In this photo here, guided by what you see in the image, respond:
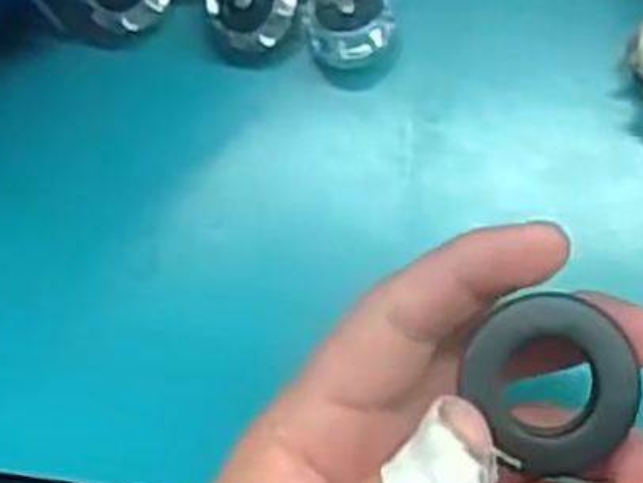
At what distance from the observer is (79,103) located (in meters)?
0.355

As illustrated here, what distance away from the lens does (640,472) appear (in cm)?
23.1

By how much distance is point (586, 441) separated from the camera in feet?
0.754

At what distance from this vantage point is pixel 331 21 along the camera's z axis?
0.315 m

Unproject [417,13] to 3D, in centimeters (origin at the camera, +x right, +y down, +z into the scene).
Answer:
(2.7, -6.4, 32.8)

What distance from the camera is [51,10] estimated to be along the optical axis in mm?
313

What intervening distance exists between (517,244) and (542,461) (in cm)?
4.5

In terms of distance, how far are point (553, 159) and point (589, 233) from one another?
0.88 inches

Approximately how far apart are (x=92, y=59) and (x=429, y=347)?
0.496 feet

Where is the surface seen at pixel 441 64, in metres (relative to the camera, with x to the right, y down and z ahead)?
(0.034, -0.049, 0.324)

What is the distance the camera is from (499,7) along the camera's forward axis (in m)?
0.325

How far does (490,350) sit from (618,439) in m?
0.033

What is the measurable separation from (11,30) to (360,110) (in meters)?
0.099

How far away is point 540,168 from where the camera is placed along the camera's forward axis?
12.13 inches

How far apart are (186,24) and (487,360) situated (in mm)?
150

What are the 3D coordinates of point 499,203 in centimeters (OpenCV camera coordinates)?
(4.8, -1.0, 30.7)

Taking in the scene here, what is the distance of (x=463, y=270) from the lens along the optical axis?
23.5 centimetres

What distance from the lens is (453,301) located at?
23.7cm
